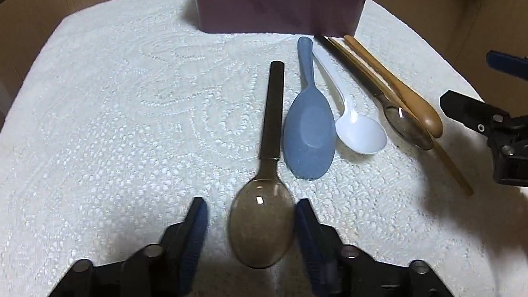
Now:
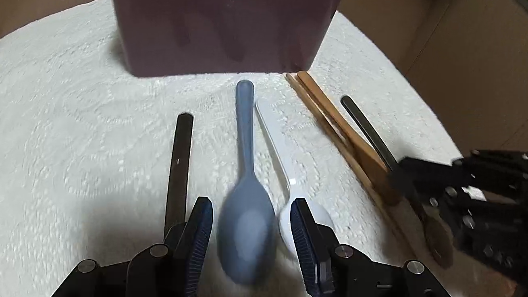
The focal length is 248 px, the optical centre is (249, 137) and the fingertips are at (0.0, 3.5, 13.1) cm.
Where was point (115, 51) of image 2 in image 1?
[186, 18]
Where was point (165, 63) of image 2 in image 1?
[232, 21]
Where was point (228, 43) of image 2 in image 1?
[284, 8]
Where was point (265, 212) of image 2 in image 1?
[326, 112]
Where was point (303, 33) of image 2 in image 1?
[345, 3]
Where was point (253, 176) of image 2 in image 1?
[315, 87]
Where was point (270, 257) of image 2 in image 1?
[330, 150]
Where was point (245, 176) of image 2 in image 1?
[308, 86]
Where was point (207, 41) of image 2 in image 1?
[267, 5]
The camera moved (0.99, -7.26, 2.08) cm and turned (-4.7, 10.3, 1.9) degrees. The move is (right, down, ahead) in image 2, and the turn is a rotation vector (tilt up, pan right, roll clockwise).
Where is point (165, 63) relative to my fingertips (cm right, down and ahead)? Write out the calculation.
Same point in image 1: (232, 21)
Lens distortion: too large to triangulate
Estimated depth: about 19.2 cm
Right of the camera: about -7.0 cm
Down from the camera: about -6.2 cm
Offset = (right, down, depth) - fingertips = (-7.0, -6.2, 19.2) - (0.0, 3.5, 13.1) = (-7.0, -9.7, 6.1) cm
If I closed now, would that point be between the fingertips? no
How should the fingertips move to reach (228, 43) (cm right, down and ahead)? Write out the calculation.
Same point in image 1: (284, 8)
Lens distortion: too large to triangulate
Estimated depth: about 18.9 cm
Right of the camera: about -1.7 cm
Down from the camera: about -7.6 cm
Offset = (right, down, depth) - fingertips = (-1.7, -7.6, 18.9) - (0.0, 3.5, 13.1) = (-1.7, -11.1, 5.8) cm
If I closed now, would that point be between the fingertips? no
